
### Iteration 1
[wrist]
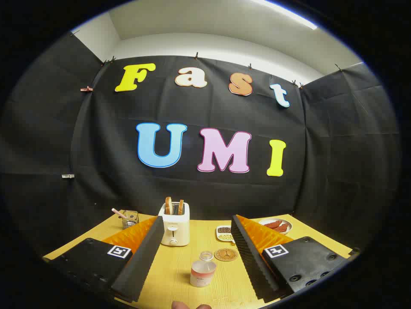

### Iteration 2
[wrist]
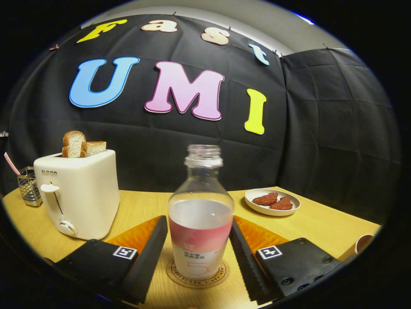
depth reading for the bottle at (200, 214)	9.8 cm
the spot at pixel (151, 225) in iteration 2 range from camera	11.7 cm
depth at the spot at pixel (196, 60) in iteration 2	55.5 cm
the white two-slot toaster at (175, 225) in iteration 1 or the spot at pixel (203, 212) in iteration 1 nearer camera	the white two-slot toaster at (175, 225) in iteration 1
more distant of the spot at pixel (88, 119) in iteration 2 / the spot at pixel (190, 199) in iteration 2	the spot at pixel (88, 119) in iteration 2
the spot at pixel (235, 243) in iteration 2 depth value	10.0 cm
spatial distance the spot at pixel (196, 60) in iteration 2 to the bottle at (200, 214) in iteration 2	75.7 cm
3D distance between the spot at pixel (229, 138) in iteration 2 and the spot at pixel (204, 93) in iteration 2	27.3 cm
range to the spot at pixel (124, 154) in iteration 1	73.5 cm
